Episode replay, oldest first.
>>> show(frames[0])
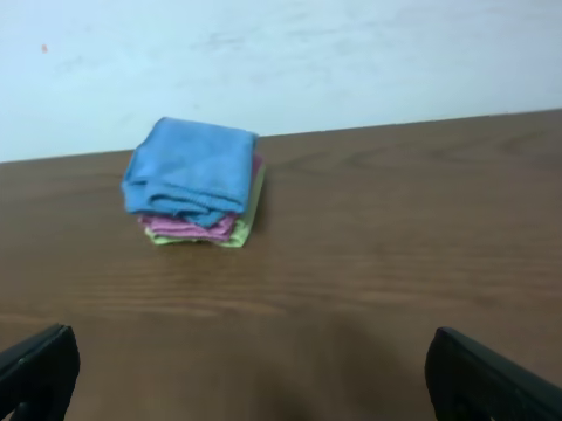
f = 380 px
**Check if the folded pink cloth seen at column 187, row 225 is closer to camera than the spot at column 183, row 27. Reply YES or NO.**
YES

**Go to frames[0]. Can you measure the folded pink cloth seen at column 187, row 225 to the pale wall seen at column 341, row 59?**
Roughly 36.4 centimetres in a straight line.

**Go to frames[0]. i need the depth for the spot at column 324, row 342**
Around 31.8 centimetres.

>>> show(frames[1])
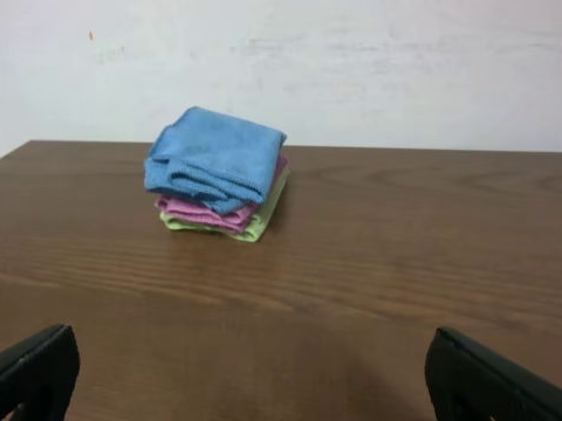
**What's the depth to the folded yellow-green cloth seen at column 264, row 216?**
Somewhere near 41.9 centimetres.

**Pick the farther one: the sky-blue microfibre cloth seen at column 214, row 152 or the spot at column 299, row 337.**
The sky-blue microfibre cloth seen at column 214, row 152 is further away.

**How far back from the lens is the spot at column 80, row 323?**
Maybe 31.0 centimetres.

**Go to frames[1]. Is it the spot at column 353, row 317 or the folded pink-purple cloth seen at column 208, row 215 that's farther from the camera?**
My answer is the folded pink-purple cloth seen at column 208, row 215.

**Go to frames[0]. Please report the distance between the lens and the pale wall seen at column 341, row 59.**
The pale wall seen at column 341, row 59 sits about 58.4 centimetres away.

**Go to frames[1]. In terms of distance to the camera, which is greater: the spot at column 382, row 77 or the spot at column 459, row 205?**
The spot at column 382, row 77 is the farther one.

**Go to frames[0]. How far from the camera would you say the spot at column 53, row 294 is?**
Maybe 38.4 centimetres.

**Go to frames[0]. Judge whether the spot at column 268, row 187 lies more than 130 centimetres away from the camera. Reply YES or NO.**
NO

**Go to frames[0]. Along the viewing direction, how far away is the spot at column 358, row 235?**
I'd say 41.6 centimetres.

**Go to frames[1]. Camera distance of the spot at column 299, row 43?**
Close to 58.0 centimetres.

